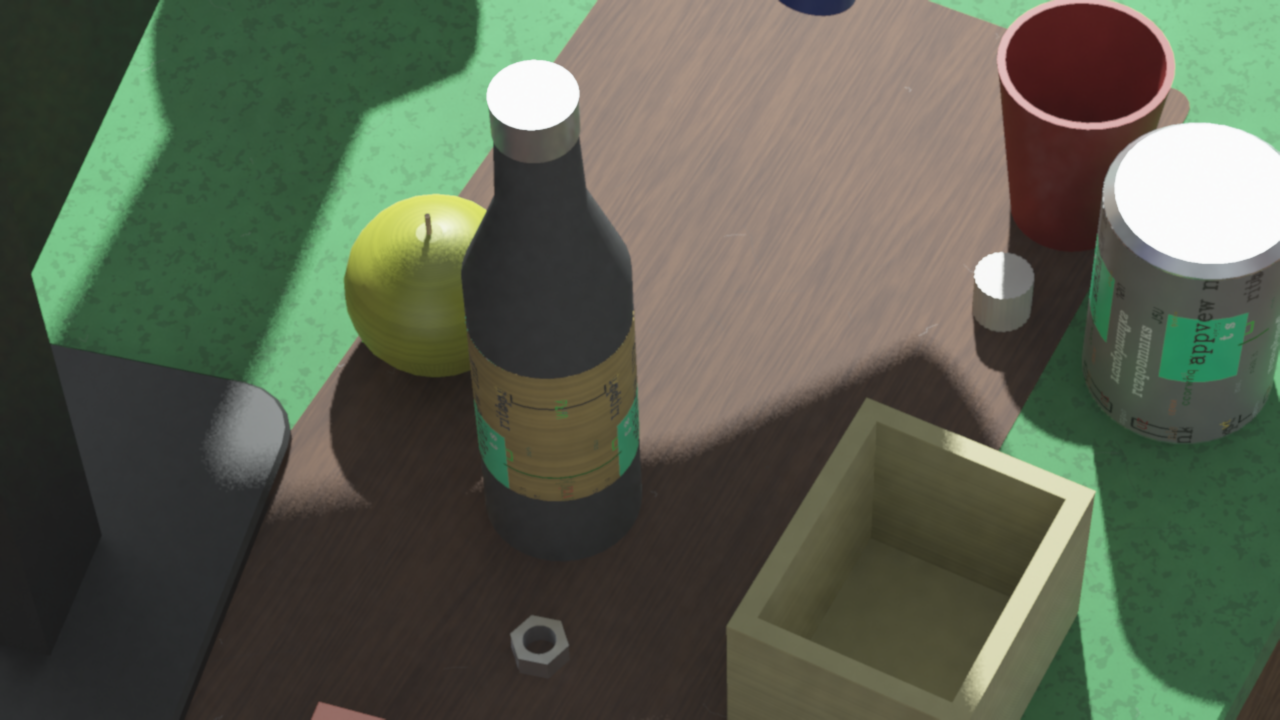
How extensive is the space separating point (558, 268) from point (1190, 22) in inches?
15.72

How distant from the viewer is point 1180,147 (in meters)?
1.26

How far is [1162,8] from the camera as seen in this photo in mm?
1454

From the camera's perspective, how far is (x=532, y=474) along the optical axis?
1.25 m

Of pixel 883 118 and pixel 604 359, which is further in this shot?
pixel 883 118

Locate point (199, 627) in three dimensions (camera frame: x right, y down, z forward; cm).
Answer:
(-16.3, 9.9, 126.7)

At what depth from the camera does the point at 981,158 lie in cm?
140.6

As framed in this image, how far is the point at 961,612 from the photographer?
1.27 m

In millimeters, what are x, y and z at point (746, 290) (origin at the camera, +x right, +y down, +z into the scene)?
(42, -28, 1368)

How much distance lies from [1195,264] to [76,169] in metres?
0.41

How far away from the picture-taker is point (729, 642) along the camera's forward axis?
1.19 m

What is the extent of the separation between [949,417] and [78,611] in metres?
0.34

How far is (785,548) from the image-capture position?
1199mm

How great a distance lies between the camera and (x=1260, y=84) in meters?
1.43

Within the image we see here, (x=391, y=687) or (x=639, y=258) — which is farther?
(x=639, y=258)

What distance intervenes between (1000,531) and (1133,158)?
146mm

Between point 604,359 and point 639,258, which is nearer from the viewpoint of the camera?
point 604,359
